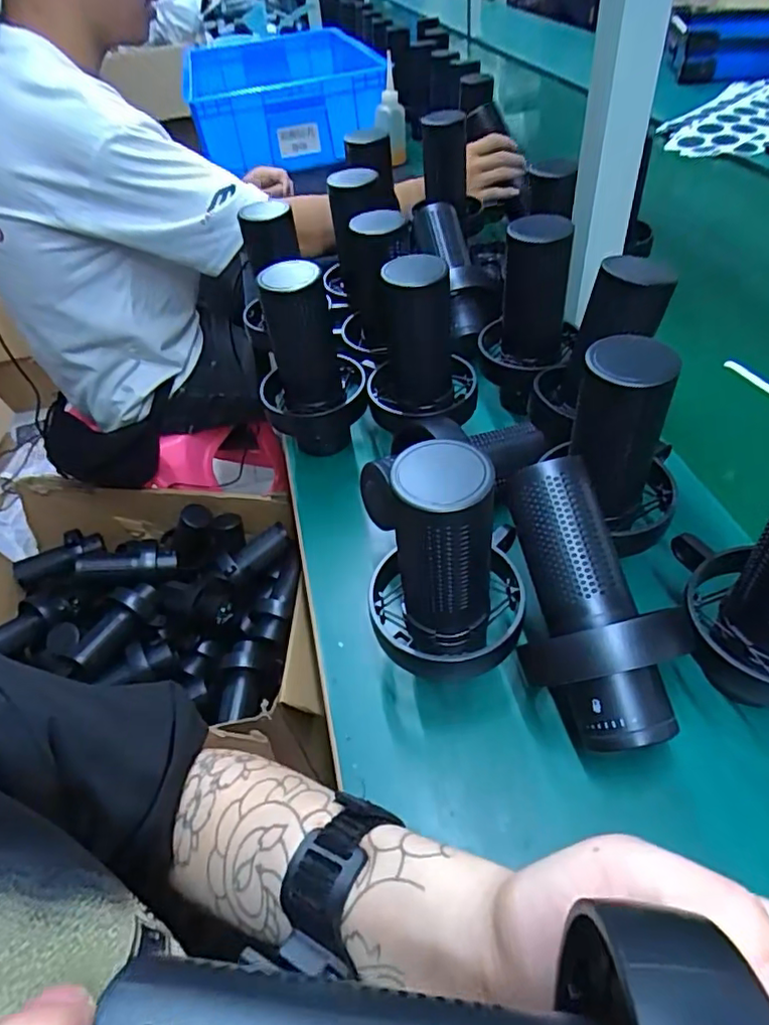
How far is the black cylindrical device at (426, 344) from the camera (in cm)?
49.0
